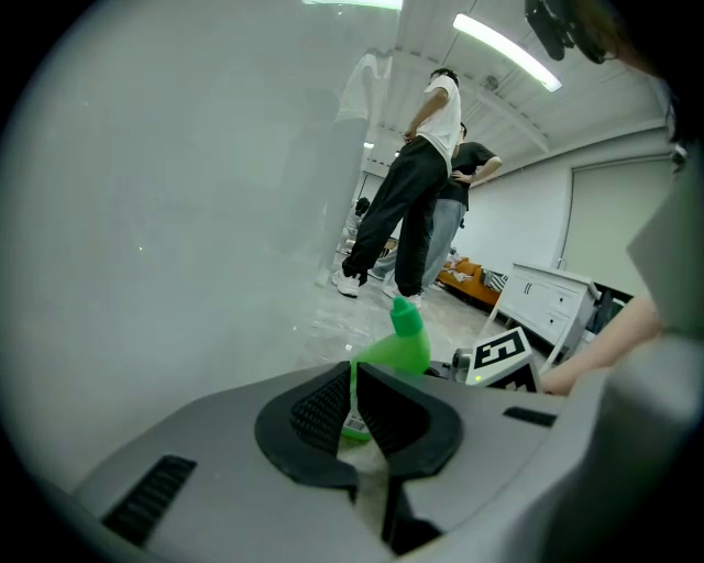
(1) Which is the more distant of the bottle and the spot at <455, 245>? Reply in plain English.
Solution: When the bottle and the spot at <455, 245> are compared by camera distance, the farther is the spot at <455, 245>.
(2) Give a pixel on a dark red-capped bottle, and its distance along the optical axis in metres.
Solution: I can't tell, because I don't see any dark red-capped bottle.
